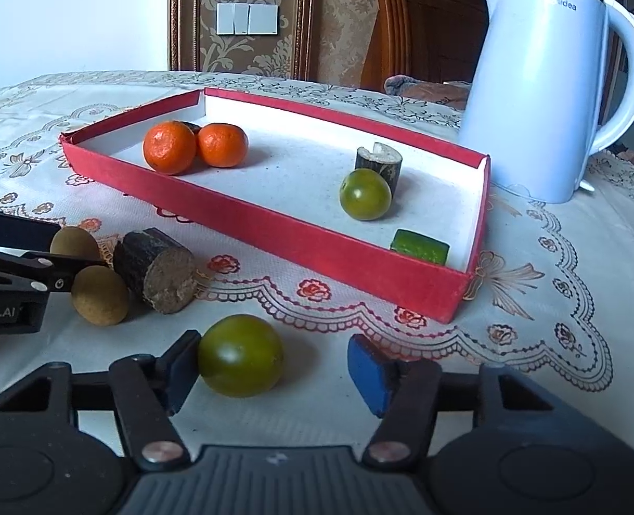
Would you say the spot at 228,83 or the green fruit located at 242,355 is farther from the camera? spot at 228,83
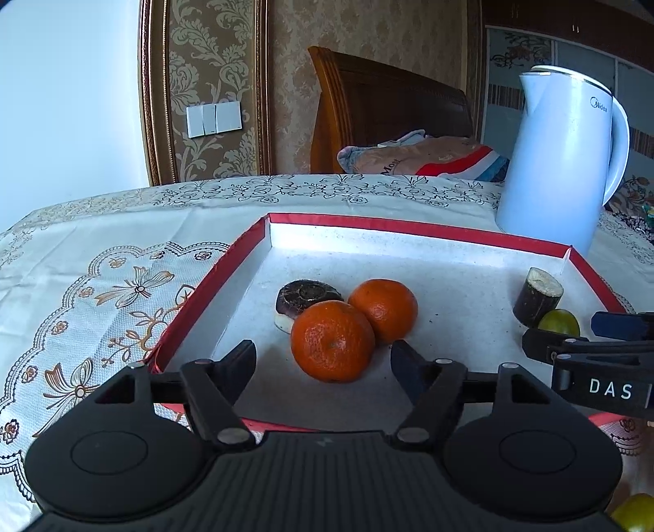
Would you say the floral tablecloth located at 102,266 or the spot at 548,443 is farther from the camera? floral tablecloth located at 102,266
